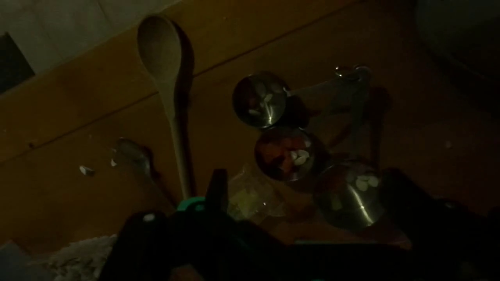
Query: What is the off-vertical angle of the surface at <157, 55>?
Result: 78 deg
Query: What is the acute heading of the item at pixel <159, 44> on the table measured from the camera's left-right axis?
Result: 80 deg
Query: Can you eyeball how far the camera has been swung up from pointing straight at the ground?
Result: 24 deg
